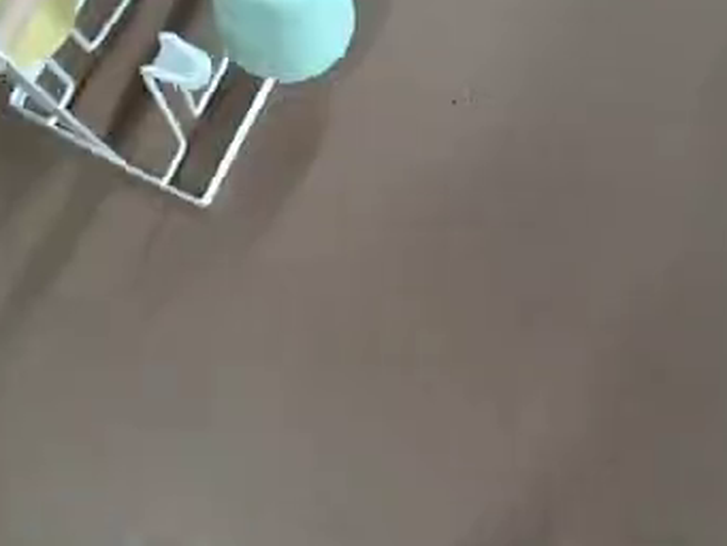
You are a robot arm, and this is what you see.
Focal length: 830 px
Point (261, 519) is how far from the camera?
(a) 12.7 centimeters
(b) 25.6 centimeters
(c) 104.0 centimeters
(d) 51.6 centimeters
(d)
How far does point (459, 65) sit from point (261, 519)?
(a) 58.8 centimeters
(b) 31.7 centimeters
(b)
Find the distance between point (523, 143) and point (548, 425).
(a) 32.3 centimeters
(b) 6.1 centimeters
(c) 18.5 centimeters
(d) 10.6 centimeters
(c)
In the actual world, point (453, 79) is how far from point (380, 493)?
(a) 41.6 centimeters
(b) 27.1 centimeters
(b)
